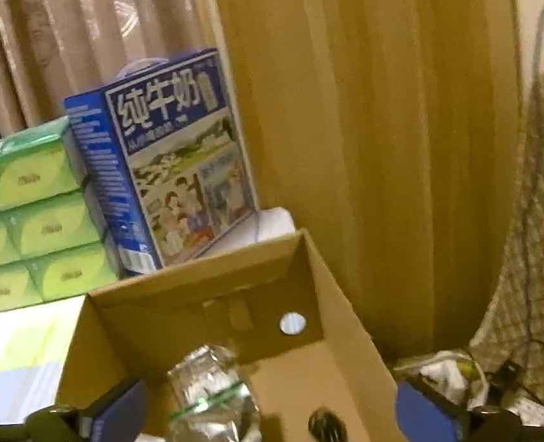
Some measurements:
**Please tell me the depth of pixel (305,169) as seen from the camera. Answer in centimeters. A rough figure will do. Reply in plain English.**
About 79 cm from the camera.

**Please tell me the depth of pixel (213,111) as seen from the camera. Answer in centimeters. A rough figure will do. Reply in plain English.**
About 70 cm from the camera.

**Please tell me the depth of pixel (17,1) as seen from the camera. Answer in centimeters. A rough figure will do. Reply in plain English.**
About 132 cm from the camera.

**Please tell me the depth of pixel (11,245) as seen from the camera. Answer in centimeters. A rough figure will do. Reply in plain English.**
About 63 cm from the camera.

**Please tell me the depth of pixel (466,340) as seen from the camera. Answer in centimeters. A rough figure will do. Reply in plain English.**
About 101 cm from the camera.

**Please tell me the depth of pixel (367,179) as seen from the camera. Answer in centimeters. A rough figure will do. Reply in plain English.**
About 81 cm from the camera.

**Taking depth into account, what's the distance between pixel (213,111) and pixel (11,245) (centimeters)? A rough figure will do. Reply in plain English.**
The distance is about 36 cm.

